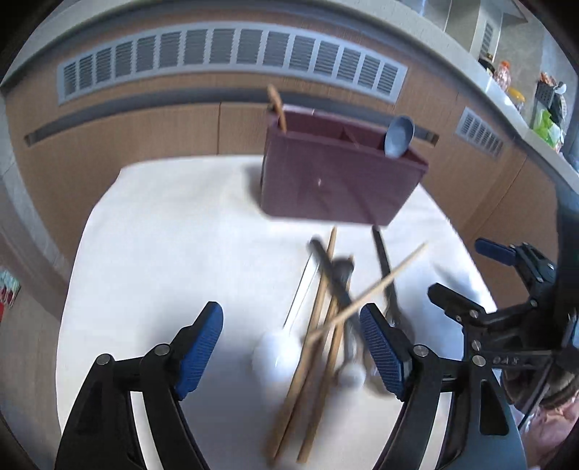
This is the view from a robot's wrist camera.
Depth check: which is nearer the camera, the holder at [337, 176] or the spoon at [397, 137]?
the holder
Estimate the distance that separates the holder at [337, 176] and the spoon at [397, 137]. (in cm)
approximately 12.3 cm
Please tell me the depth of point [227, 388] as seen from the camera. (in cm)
approximately 13.2 cm
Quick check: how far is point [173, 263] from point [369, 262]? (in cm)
approximately 20.4 cm
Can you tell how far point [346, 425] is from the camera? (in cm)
approximately 12.4 cm
